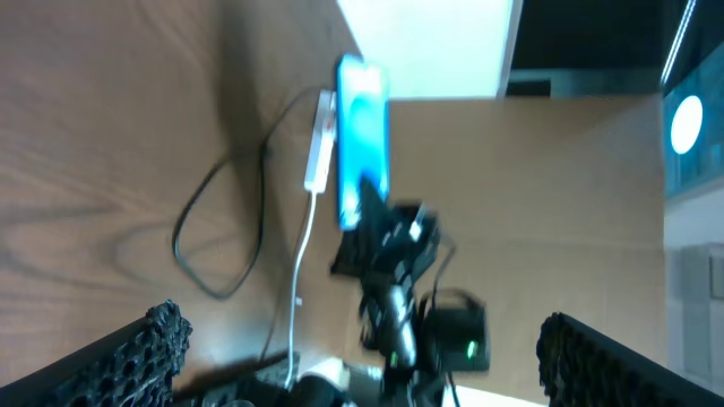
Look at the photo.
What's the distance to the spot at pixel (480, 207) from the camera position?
It's roughly 1052mm from the lens.
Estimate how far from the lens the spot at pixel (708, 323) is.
That's 2700mm.
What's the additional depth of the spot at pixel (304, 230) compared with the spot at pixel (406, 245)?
384mm more distance.
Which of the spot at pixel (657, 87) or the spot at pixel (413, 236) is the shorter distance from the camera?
Pretty sure it's the spot at pixel (413, 236).
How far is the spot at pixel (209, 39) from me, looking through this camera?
Depth: 447mm.
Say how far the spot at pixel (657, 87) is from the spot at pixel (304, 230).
Straight line: 1023mm.
